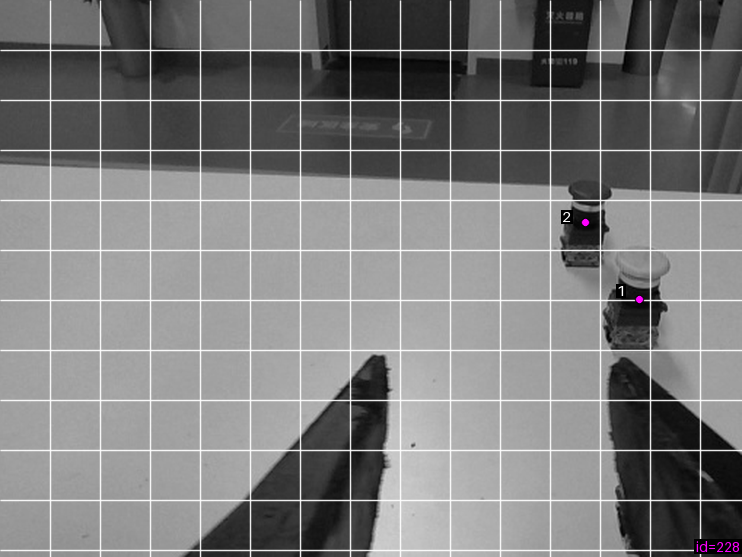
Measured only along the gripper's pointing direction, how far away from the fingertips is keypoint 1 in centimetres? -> Looks like 26cm.
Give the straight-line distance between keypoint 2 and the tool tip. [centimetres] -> approx 43cm
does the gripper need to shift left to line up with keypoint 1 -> No
